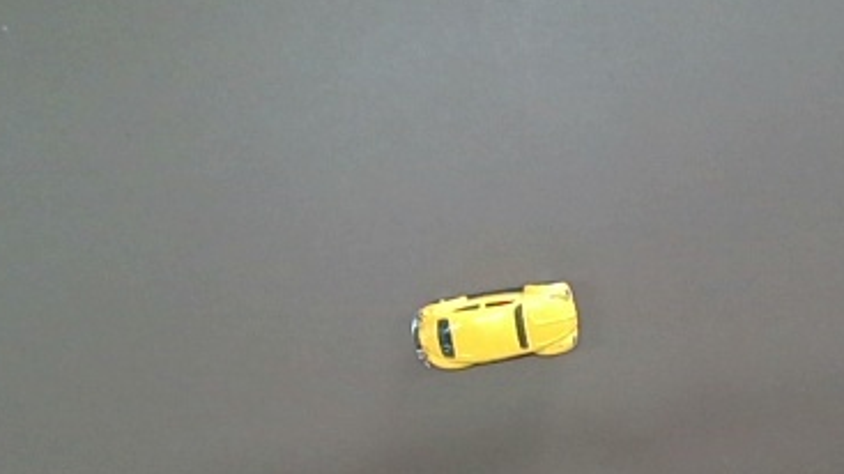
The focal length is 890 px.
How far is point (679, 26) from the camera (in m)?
0.57
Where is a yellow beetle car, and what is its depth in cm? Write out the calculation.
Pixel: (472, 330)
Edges: (415, 339), (576, 315)
Span in the image = sqrt((576 - 415)^2 + (339 - 315)^2) = 163 px
Physical span ≈ 10.8 cm
Depth = focal length * physical span / span in the image = 890 * 10.8 / 163 = 59.0 cm
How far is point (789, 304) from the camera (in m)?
0.61
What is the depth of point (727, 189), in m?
0.60
